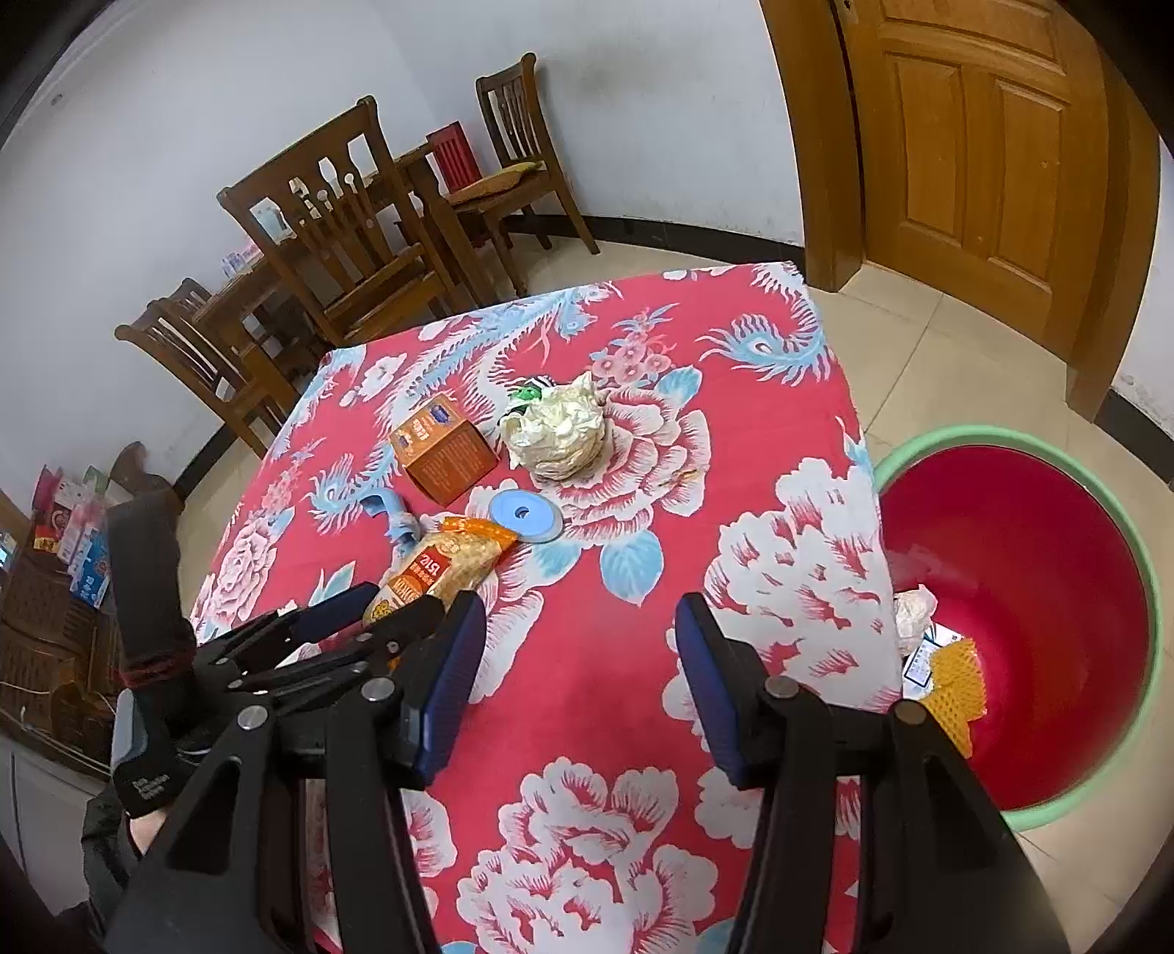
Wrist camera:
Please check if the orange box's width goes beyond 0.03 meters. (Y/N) Y.
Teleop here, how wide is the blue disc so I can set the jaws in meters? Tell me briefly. Just about 0.026 meters.
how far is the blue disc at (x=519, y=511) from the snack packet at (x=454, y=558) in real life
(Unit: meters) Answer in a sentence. I get 0.049 meters.
